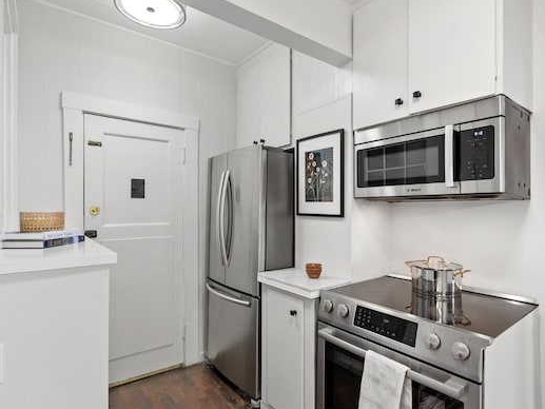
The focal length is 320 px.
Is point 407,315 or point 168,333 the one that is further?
point 168,333

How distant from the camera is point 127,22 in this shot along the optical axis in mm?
2567

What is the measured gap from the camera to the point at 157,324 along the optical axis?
9.03ft

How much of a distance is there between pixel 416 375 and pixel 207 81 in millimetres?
2845

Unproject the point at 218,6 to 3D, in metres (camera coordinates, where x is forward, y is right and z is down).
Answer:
(1.50, -0.24, -0.91)

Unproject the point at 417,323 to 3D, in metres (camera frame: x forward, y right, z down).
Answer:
(1.29, 0.59, 0.48)

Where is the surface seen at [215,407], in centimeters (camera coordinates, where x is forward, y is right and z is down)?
(225, -39, 141)

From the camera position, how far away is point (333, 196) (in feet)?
6.69

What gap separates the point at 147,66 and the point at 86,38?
17.4 inches

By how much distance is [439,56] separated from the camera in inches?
60.5

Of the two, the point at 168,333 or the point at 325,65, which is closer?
the point at 325,65

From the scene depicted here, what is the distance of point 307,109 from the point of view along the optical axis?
2298 millimetres

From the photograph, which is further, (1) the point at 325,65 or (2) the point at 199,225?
(2) the point at 199,225

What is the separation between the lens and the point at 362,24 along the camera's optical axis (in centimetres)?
194

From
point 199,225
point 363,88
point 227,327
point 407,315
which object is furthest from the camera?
point 199,225

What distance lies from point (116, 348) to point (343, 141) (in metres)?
2.31

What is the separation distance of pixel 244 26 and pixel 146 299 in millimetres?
2178

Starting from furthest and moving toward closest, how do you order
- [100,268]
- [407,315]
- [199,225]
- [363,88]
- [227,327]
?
[199,225], [227,327], [363,88], [407,315], [100,268]

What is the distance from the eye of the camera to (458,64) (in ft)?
4.80

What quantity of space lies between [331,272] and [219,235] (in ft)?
3.26

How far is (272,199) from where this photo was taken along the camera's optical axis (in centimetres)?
233

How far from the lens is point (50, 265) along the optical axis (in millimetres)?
1002

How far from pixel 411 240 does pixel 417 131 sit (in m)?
0.75
